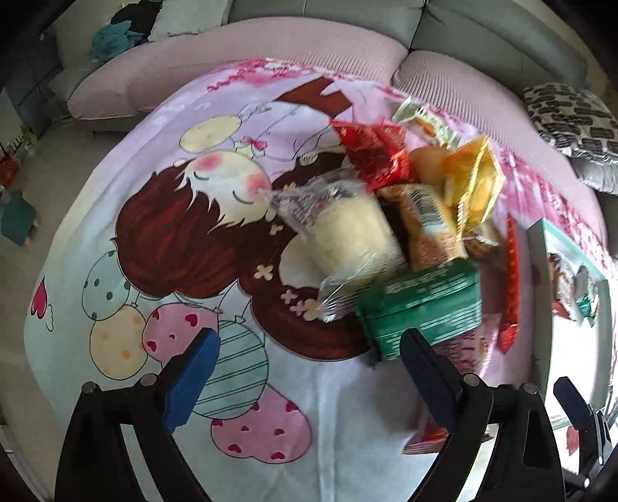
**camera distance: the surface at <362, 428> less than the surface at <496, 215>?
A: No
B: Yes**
B

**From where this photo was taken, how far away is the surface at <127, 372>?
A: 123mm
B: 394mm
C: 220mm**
A

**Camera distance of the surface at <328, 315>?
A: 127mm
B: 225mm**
A

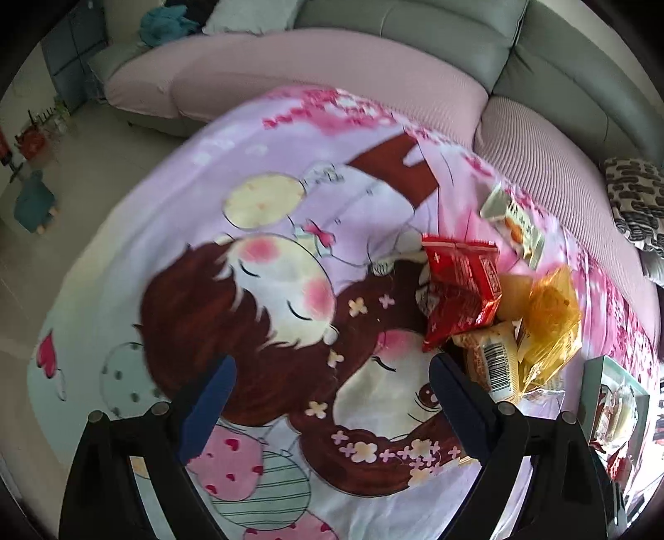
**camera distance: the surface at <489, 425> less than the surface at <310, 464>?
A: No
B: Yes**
B

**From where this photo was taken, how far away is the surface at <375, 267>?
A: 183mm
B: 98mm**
A

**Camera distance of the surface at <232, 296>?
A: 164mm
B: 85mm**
A

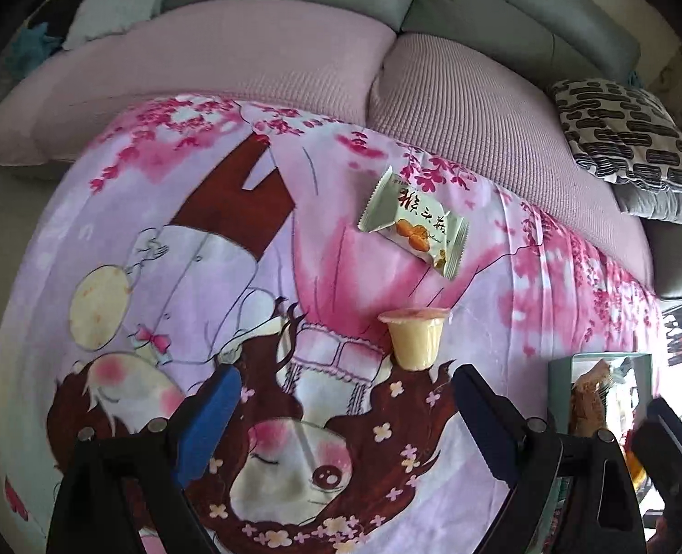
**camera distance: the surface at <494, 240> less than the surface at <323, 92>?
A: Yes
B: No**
A

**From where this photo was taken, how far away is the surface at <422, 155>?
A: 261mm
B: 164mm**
A

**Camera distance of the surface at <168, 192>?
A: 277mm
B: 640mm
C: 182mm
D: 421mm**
C

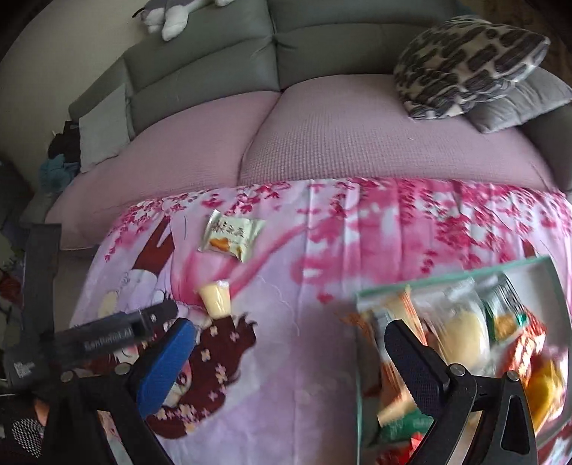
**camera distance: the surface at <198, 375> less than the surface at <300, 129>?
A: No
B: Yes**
B

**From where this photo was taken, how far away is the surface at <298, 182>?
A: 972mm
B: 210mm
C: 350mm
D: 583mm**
C

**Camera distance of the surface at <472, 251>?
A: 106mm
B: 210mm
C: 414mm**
B

